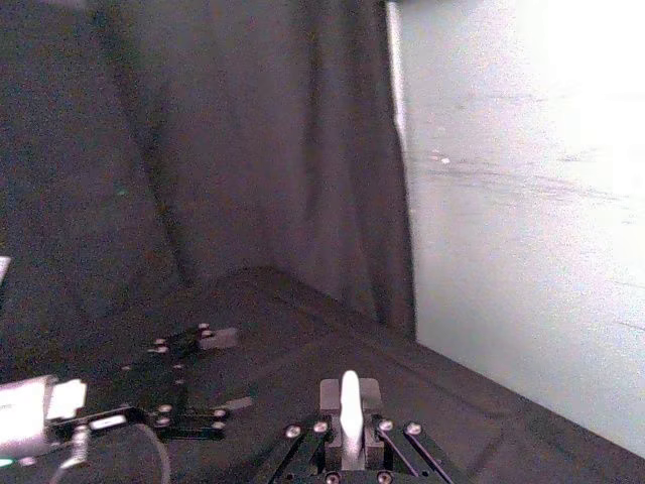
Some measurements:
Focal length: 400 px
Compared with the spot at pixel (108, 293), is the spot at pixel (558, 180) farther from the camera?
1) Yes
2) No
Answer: 2) No
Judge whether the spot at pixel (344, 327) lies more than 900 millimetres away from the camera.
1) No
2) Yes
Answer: 1) No
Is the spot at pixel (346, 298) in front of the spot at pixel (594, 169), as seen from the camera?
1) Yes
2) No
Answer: 2) No
